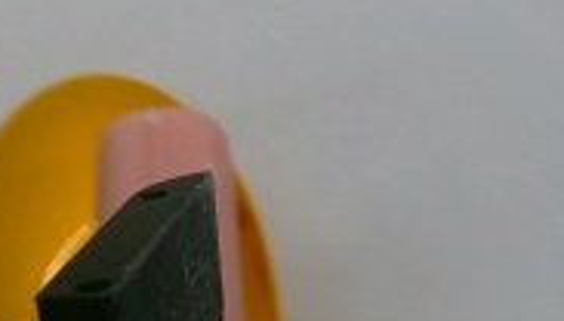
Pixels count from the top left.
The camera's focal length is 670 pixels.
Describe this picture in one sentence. A dark gripper finger is in front of a smooth pink rounded object in a yellow-orange dish on a plain pale grey surface.
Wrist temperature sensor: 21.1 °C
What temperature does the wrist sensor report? 21.1 °C
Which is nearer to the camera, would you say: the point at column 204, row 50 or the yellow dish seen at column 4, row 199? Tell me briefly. Closer: the yellow dish seen at column 4, row 199
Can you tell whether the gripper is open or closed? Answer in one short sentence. No, only one dark finger is clearly in view, so I can't tell whether it is open or closed.
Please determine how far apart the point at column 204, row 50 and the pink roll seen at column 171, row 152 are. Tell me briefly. Close to 4 inches.
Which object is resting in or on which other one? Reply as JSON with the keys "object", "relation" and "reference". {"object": "pink rounded object", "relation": "in", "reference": "yellow dish"}
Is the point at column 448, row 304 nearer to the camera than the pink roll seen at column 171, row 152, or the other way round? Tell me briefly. Going with the pink roll seen at column 171, row 152.
